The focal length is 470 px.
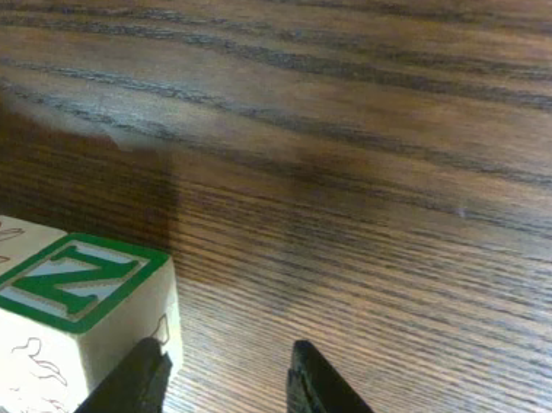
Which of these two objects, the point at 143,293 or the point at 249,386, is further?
the point at 249,386

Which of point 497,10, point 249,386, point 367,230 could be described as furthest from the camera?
point 249,386

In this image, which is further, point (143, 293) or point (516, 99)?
point (143, 293)

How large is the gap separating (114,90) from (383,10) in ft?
0.191

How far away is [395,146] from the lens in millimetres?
85

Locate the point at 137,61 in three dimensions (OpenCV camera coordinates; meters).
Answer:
(-0.029, -0.030, 0.095)

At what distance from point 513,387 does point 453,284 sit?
0.081ft

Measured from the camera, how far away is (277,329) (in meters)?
0.114

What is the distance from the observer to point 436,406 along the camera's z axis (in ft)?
0.351

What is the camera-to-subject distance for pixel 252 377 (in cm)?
12.5

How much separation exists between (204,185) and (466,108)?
0.053 metres

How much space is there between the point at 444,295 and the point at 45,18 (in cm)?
10.2

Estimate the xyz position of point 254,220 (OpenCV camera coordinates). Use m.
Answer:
(-0.005, 0.003, 0.102)

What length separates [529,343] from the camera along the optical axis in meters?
0.093

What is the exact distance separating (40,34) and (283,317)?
0.282 feet

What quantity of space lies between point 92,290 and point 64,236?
26mm

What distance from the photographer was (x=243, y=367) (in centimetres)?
12.4

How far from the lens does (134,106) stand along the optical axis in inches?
3.95

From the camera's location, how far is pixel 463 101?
0.078 metres

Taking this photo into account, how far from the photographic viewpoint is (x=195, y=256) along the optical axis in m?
0.113

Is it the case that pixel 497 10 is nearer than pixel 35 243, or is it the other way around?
pixel 497 10

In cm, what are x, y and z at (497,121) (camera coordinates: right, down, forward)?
(3.4, -1.3, 7.7)

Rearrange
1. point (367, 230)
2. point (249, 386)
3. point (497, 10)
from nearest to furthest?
1. point (497, 10)
2. point (367, 230)
3. point (249, 386)
